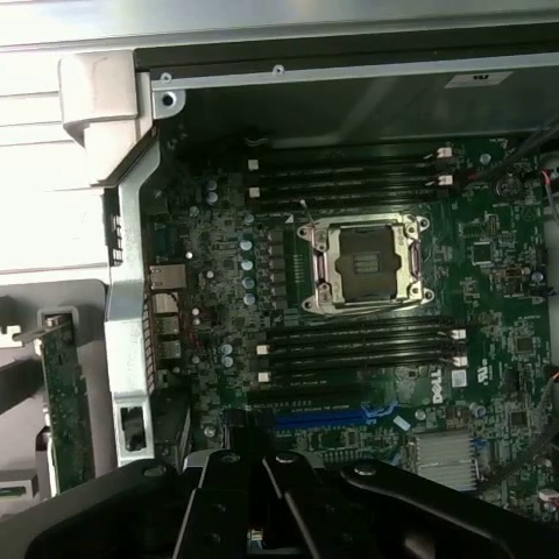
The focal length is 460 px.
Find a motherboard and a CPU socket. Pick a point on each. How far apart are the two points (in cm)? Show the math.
Motherboard: pixel (352, 294), depth ≈ 35.2 cm
CPU socket: pixel (365, 255), depth ≈ 35.2 cm
Difference in the image plane ≈ 3.1 cm
Depth difference = 35.2 - 35.2 = 0.0 cm
Total distance = √(difference in the image plane² + depth difference²) = √(3.1² + 0.0²) = 3.1 cm
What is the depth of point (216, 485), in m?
0.094
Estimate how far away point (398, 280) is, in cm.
35.1
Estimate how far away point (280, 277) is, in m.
0.347
